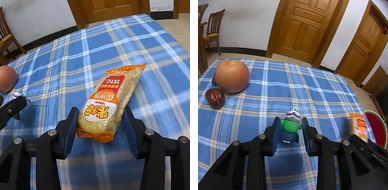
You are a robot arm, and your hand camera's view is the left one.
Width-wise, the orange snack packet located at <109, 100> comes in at four centimetres.
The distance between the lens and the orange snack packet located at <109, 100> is eleven centimetres.
